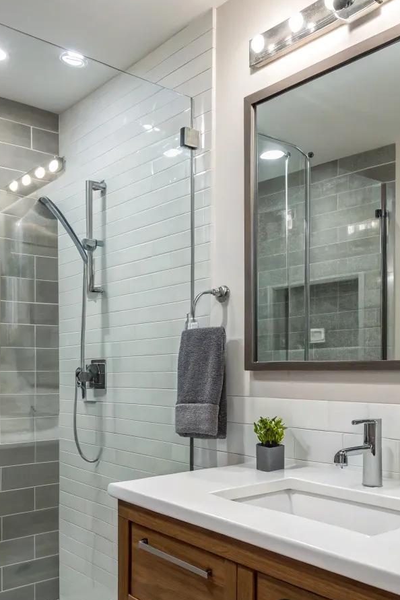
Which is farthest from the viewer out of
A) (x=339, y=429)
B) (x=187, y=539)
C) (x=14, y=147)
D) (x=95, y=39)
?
(x=95, y=39)

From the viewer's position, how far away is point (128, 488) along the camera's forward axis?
151 centimetres

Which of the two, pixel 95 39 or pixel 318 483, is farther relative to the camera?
pixel 95 39

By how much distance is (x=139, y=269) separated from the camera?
2.37 metres

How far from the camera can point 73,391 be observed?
2.17 meters

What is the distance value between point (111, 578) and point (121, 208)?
4.79 feet

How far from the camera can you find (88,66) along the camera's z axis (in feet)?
7.63

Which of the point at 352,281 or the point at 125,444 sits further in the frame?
the point at 125,444

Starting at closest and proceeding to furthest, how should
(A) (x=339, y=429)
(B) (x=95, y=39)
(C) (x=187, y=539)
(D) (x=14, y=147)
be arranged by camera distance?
1. (C) (x=187, y=539)
2. (A) (x=339, y=429)
3. (D) (x=14, y=147)
4. (B) (x=95, y=39)

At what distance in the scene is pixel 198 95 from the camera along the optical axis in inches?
95.0

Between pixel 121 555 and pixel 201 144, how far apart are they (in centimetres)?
158

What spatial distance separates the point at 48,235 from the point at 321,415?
1.19 m

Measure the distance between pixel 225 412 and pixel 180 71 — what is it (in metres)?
1.43

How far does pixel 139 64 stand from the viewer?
275 centimetres

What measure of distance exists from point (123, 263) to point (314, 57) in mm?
1011

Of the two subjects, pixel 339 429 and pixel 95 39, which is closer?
pixel 339 429

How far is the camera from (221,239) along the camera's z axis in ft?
7.31

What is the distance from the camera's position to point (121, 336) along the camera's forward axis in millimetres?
2310

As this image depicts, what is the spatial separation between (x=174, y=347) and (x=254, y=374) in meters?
0.38

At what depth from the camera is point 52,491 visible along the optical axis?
6.87 feet

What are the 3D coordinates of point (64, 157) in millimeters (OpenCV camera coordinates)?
(-513, -526, 2251)

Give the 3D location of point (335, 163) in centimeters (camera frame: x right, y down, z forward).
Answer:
(41, -41, 182)

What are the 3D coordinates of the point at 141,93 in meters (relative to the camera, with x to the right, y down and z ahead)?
(-0.24, -0.82, 2.45)
